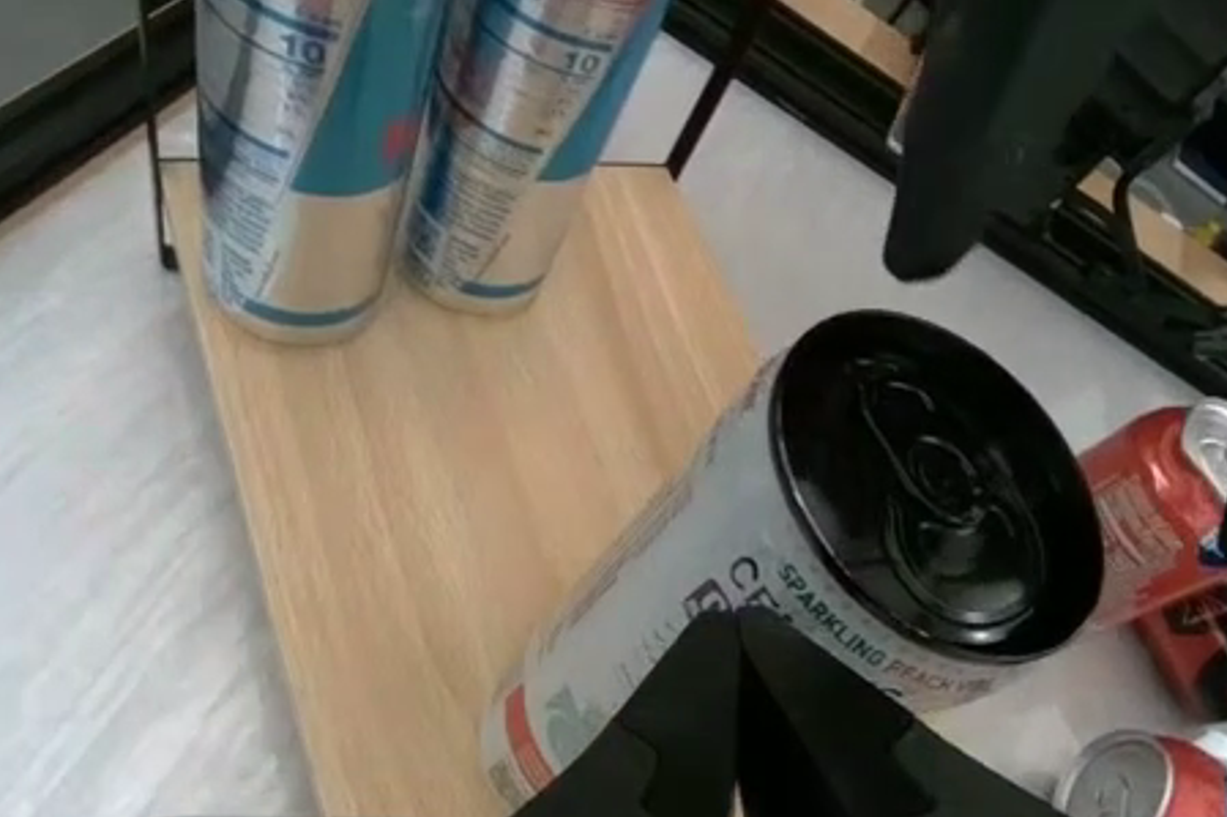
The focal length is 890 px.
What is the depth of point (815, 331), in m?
0.12
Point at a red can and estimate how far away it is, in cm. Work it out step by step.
Location: (1160, 468)
Edges: (1163, 411), (1176, 596)
Size in pixels = √((1176 - 1163)² + (596 - 411)²) = 185 px
Physical size ≈ 6.6 cm
Distance from the camera = focal length × physical size / size in pixels = 890 × 6.6 / 185 = 31.8 cm
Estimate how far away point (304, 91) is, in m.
0.19
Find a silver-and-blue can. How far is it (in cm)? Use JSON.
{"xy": [315, 56], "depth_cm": 18.4}
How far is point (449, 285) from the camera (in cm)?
28.7
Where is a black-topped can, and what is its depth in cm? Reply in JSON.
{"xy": [873, 509], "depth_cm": 11.5}
